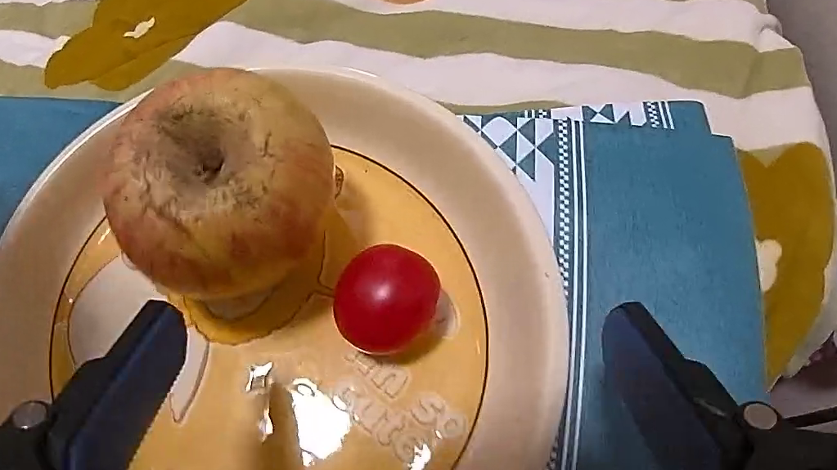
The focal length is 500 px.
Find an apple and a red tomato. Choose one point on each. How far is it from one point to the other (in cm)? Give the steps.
Apple: at (218, 174), depth ≈ 12.7 cm
Red tomato: at (387, 293), depth ≈ 13.9 cm
Gap across the image ≈ 5.6 cm
Depth gap = 13.9 - 12.7 = 1.2 cm
Distance = sqrt(gap across the image^2 + depth gap^2) = sqrt(5.6^2 + 1.2^2) = 5.7 cm
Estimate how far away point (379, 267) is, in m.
0.143
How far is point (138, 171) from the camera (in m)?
0.124
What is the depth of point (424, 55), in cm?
51.1
